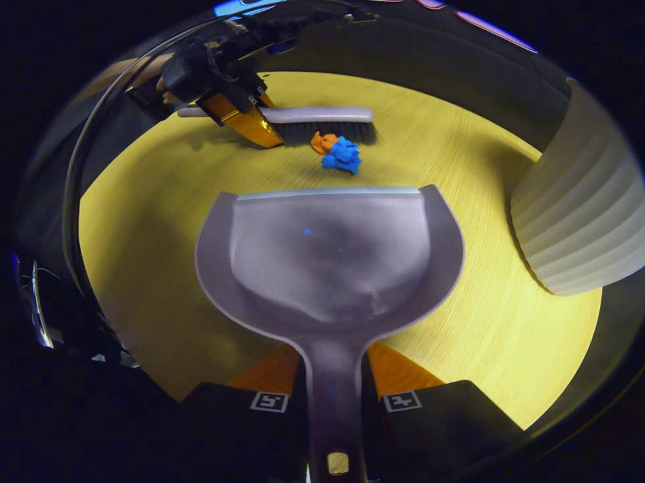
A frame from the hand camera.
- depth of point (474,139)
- 26.2 centimeters.
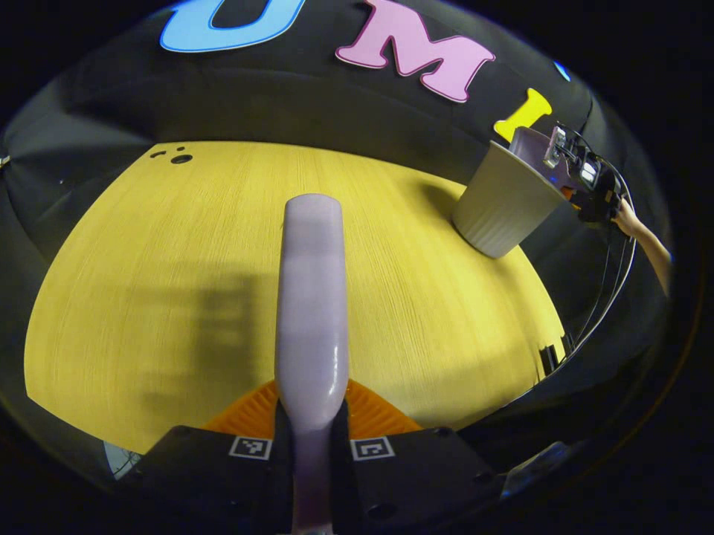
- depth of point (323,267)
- 12.2 centimeters.
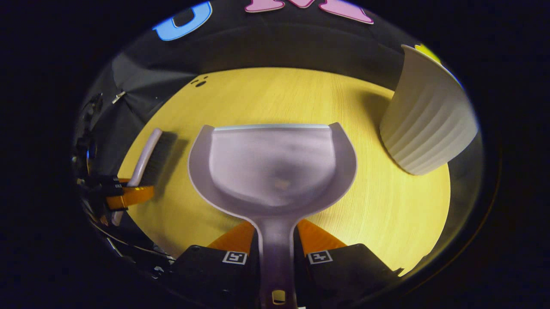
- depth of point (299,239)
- 9.1 centimeters.
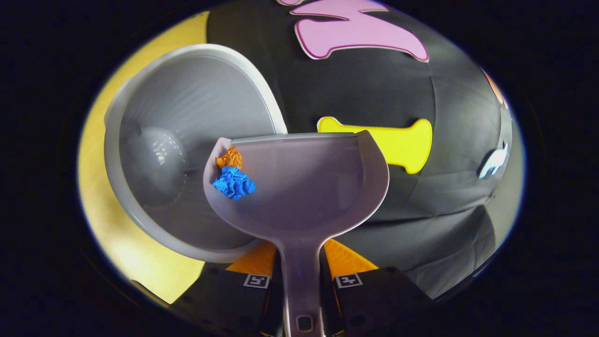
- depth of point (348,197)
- 16.2 centimeters.
